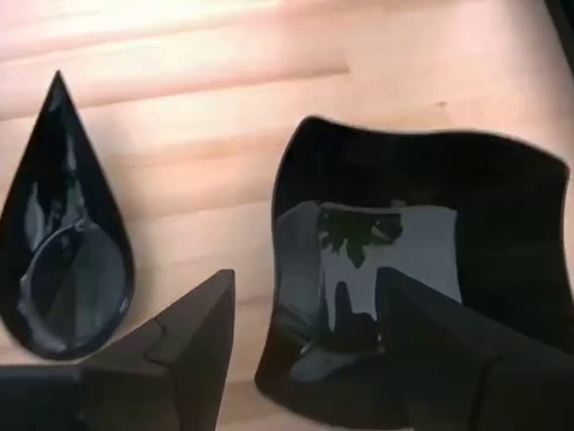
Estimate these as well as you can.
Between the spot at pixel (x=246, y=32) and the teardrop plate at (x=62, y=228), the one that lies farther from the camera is the spot at pixel (x=246, y=32).
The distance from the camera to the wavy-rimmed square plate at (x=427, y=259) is 14 centimeters.
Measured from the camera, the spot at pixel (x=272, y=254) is 14 centimeters away.
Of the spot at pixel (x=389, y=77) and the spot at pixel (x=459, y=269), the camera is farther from the spot at pixel (x=389, y=77).
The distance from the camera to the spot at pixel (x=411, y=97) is 16 centimeters.
